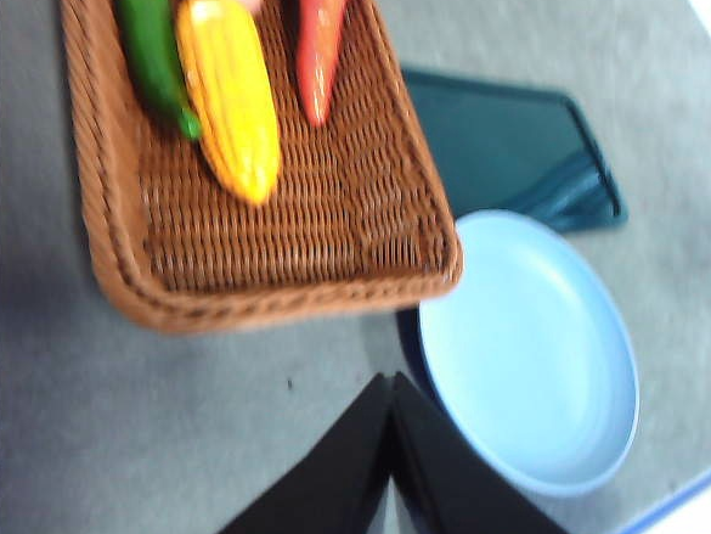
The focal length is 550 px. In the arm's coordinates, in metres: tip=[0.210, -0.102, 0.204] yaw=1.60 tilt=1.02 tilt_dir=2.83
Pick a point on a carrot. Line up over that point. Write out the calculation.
Carrot: at (322, 29)
Where the gripper would land: (203, 513)
Error right in the picture ≈ 0.012 m
Error up in the picture ≈ 0.289 m
Picture right, in the arm's axes = (cos(yaw), sin(yaw)) = (cos(1.60), sin(1.60)) = (-0.029, 1.000)
Picture up, in the arm's axes = (-sin(yaw), cos(yaw)) = (-1.000, -0.029)
Move = error right × picture right + error up × picture up = 0.012 × (-0.029, 1.000) + 0.289 × (-1.000, -0.029) = (-0.289, 0.004) m
New position = tip + move = (0.210, -0.102) + (-0.289, 0.004) = (-0.079, -0.098) m
Length of the move = √((-0.289)² + 0.004²) = 0.289 m
Lined up already (within 0.02 m)? 0.289 ≥ 0.02, so no
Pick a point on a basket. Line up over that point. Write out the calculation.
Basket: at (298, 231)
Where the gripper would land: (203, 513)
Error right in the picture ≈ 0.025 m
Error up in the picture ≈ 0.158 m
Picture right, in the arm's axes = (cos(yaw), sin(yaw)) = (cos(1.60), sin(1.60)) = (-0.029, 1.000)
Picture up, in the arm's axes = (-sin(yaw), cos(yaw)) = (-1.000, -0.029)
Move = error right × picture right + error up × picture up = 0.025 × (-0.029, 1.000) + 0.158 × (-1.000, -0.029) = (-0.159, 0.020) m
New position = tip + move = (0.210, -0.102) + (-0.159, 0.020) = (0.051, -0.082) m
Length of the move = √((-0.159)² + 0.020²) = 0.160 m
Lined up already (within 0.02 m)? 0.160 ≥ 0.02, so no
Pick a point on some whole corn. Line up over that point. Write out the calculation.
Whole corn: at (230, 90)
Where the gripper would land: (203, 513)
Error right in the picture ≈ -0.037 m (measured parallel to the ground, though from here the point appears right of the landing spot)
Error up in the picture ≈ 0.199 m
Picture right, in the arm's axes = (cos(yaw), sin(yaw)) = (cos(1.60), sin(1.60)) = (-0.029, 1.000)
Picture up, in the arm's axes = (-sin(yaw), cos(yaw)) = (-1.000, -0.029)
Move = error right × picture right + error up × picture up = -0.037 × (-0.029, 1.000) + 0.199 × (-1.000, -0.029) = (-0.198, -0.043) m
New position = tip + move = (0.210, -0.102) + (-0.198, -0.043) = (0.012, -0.145) m
Length of the move = √((-0.198)² + (-0.043)²) = 0.203 m
Lined up already (within 0.02 m)? 0.203 ≥ 0.02, so no
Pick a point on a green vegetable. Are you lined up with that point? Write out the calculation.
Green vegetable: at (152, 41)
Where the gripper would land: (203, 513)
Error right in the picture ≈ -0.081 m
Error up in the picture ≈ 0.229 m
Picture right, in the arm's axes = (cos(yaw), sin(yaw)) = (cos(1.60), sin(1.60)) = (-0.029, 1.000)
Picture up, in the arm's axes = (-sin(yaw), cos(yaw)) = (-1.000, -0.029)
Move = error right × picture right + error up × picture up = -0.081 × (-0.029, 1.000) + 0.229 × (-1.000, -0.029) = (-0.227, -0.088) m
New position = tip + move = (0.210, -0.102) + (-0.227, -0.088) = (-0.017, -0.190) m
Length of the move = √((-0.227)² + (-0.088)²) = 0.243 m
Lined up (within 0.02 m)? 0.243 ≥ 0.02, so no
